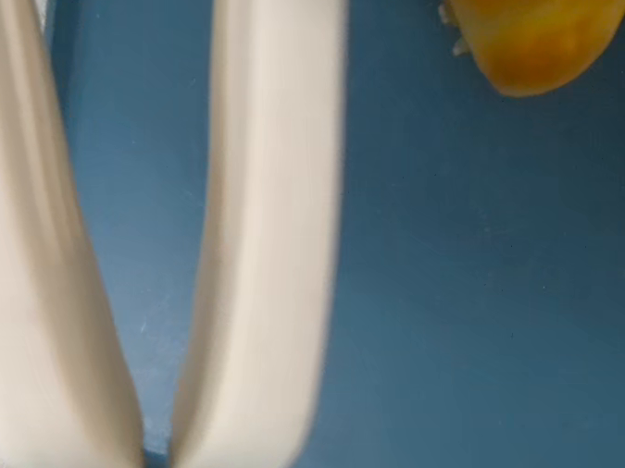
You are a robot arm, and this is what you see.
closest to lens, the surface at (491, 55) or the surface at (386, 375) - the surface at (491, 55)
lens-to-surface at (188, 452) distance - 0.059 m
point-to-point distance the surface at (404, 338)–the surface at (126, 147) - 0.098 m
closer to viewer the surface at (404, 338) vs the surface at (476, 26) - the surface at (476, 26)
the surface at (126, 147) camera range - 0.182 m
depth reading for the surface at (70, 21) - 0.174 m
